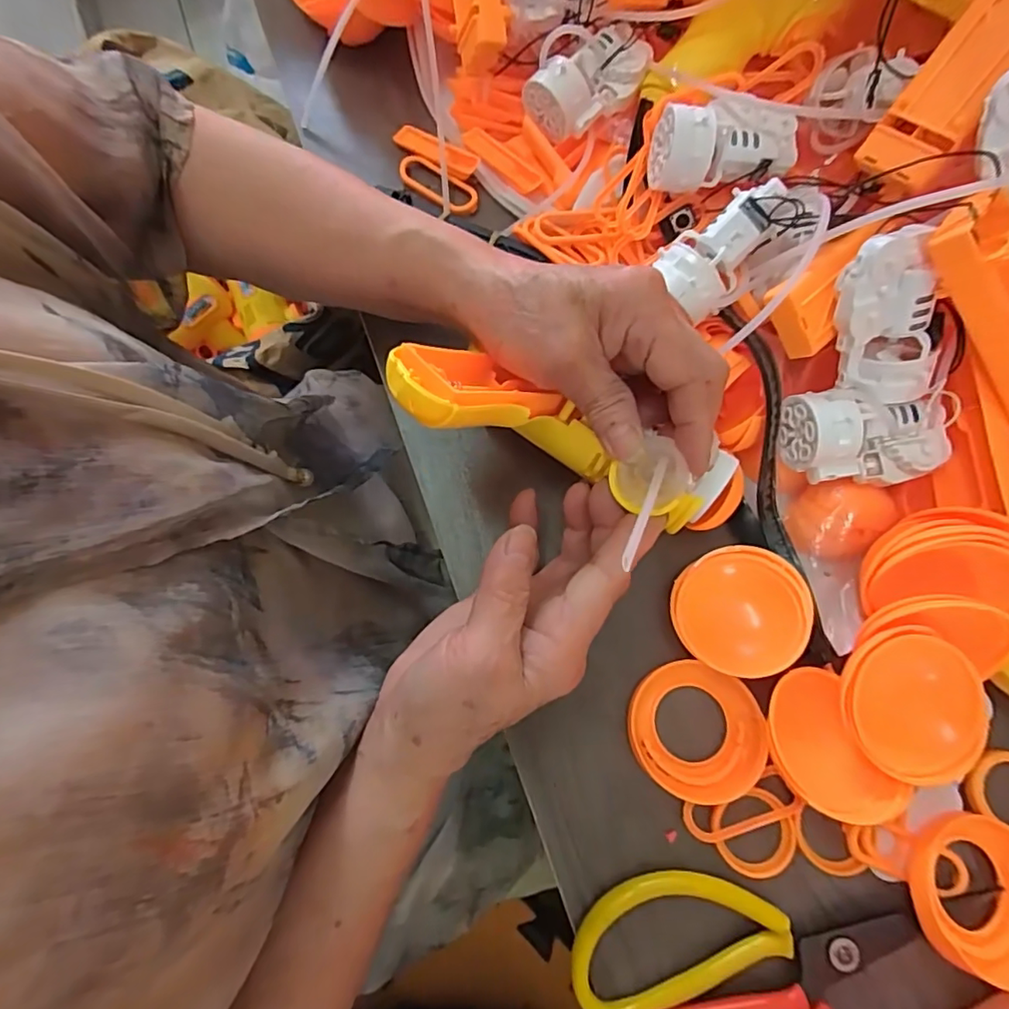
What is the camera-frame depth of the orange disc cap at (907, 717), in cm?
22.3
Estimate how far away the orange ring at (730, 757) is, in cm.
24.8
